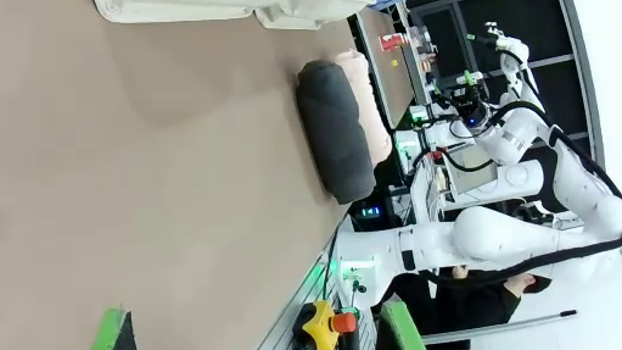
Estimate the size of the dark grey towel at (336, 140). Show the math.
Actual span ≈ 21.0 cm
Edges: (314, 61), (354, 200)
Apparent span = √((354 − 314)² + (200 − 61)²) = 145 px
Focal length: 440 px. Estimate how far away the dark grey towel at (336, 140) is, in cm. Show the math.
Distance from the camera = focal length × actual span / apparent span = 440 × 21.0 / 145 = 63.7 cm
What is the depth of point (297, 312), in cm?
82.1
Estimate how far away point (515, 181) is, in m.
3.787
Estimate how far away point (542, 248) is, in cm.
82.8
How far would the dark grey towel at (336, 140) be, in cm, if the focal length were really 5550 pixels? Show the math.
Distance from the camera = focal length × actual span / apparent span = 5550 × 21.0 / 145 = 803.8 cm
